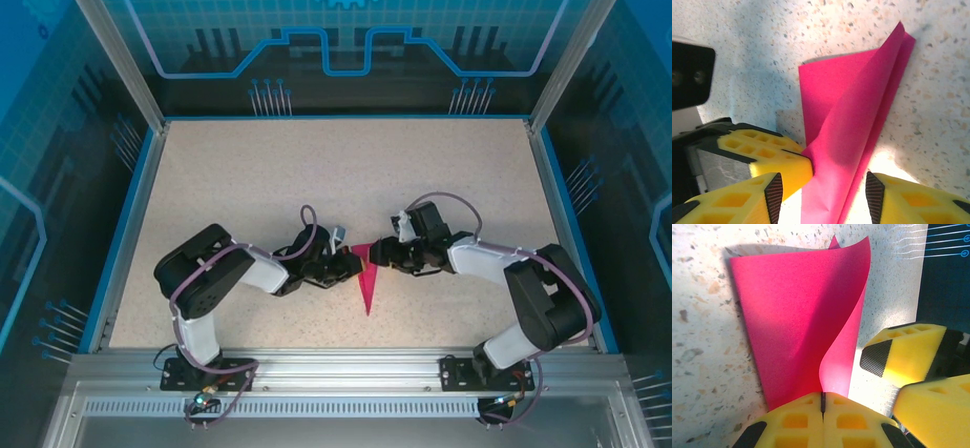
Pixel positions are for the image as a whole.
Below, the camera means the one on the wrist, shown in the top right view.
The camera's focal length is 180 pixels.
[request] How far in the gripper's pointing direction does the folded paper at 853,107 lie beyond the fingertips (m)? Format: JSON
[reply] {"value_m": 0.019}
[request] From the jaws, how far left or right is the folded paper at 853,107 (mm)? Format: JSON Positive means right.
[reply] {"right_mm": 15}
